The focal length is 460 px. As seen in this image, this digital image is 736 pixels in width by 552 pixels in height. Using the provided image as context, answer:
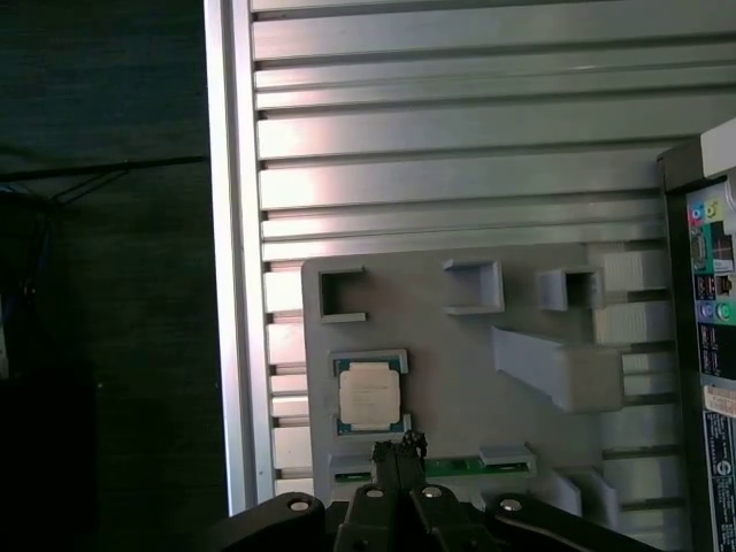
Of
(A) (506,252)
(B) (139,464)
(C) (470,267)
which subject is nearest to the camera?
(C) (470,267)

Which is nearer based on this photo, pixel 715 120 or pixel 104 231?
pixel 715 120

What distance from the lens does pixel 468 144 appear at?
1.159ft

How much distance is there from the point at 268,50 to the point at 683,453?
1.442 ft

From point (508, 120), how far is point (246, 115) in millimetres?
205

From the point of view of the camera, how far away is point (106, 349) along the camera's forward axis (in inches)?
47.00

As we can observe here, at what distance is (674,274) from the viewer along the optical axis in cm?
33.1

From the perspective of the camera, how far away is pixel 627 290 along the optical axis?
349 mm

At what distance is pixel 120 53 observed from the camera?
1.23m

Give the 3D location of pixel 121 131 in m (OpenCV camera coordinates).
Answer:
(-0.662, -0.407, 1.220)

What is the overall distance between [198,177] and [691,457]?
3.889 ft

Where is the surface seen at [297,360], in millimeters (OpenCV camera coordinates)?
(-53, 60, 351)

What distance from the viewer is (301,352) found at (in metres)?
0.35

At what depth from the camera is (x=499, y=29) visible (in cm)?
35.5

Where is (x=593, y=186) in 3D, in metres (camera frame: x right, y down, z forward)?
(0.176, -0.074, 0.351)

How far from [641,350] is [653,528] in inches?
5.34

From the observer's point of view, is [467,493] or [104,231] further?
[104,231]

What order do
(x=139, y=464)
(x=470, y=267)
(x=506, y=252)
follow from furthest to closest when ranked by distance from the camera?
1. (x=139, y=464)
2. (x=506, y=252)
3. (x=470, y=267)

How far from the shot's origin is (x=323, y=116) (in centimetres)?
35.6

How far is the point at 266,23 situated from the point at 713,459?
472 millimetres

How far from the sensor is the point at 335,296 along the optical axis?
347 millimetres

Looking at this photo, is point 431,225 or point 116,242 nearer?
point 431,225

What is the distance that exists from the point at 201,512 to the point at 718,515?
1166 mm
